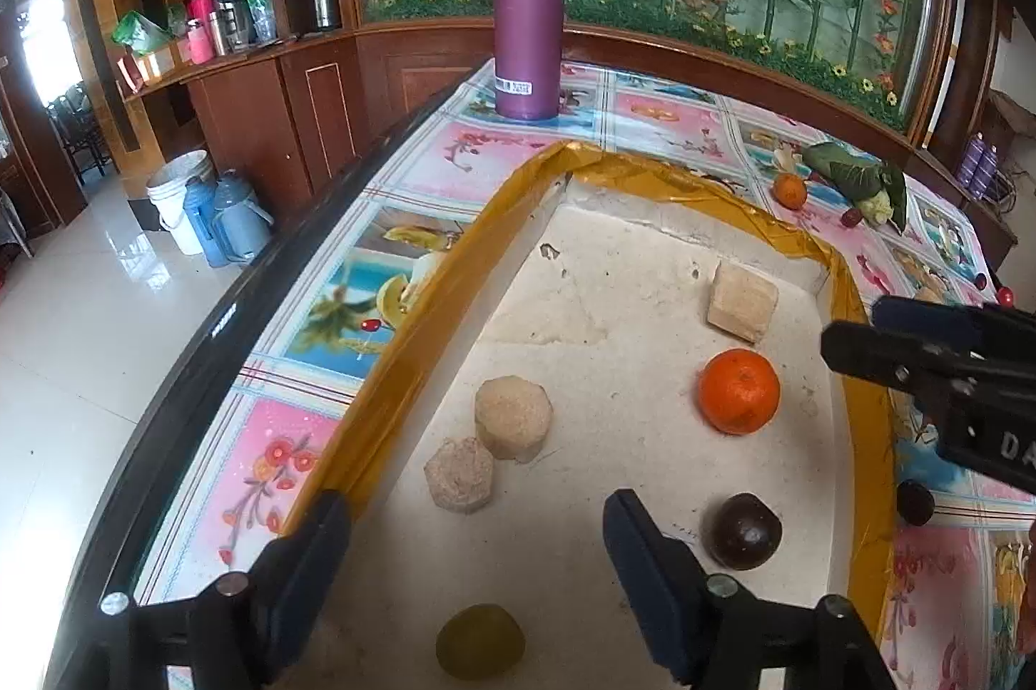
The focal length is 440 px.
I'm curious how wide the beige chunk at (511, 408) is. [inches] 1.1in
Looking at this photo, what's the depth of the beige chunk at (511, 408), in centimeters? 15.5cm
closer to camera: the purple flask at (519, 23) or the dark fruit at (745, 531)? the dark fruit
